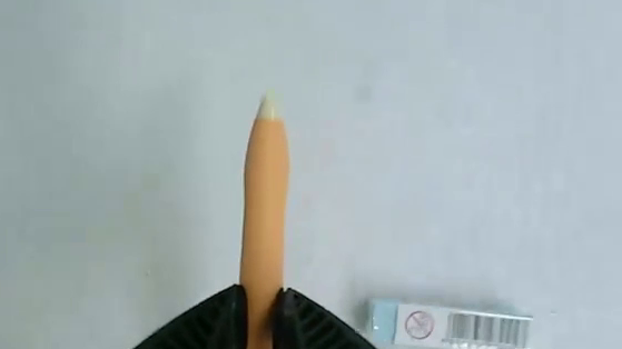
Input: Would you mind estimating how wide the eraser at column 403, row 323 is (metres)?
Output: 0.014 m wide.
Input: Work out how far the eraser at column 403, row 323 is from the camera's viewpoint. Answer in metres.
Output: Depth: 0.178 m.
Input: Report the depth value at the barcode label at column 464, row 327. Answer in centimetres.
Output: Estimated at 17.7 cm.
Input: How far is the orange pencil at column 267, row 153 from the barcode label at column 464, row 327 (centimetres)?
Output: Approximately 9.8 cm.
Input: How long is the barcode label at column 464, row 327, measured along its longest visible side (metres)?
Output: It's about 0.028 m long.
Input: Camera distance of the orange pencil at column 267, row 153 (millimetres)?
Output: Its depth is about 134 mm.
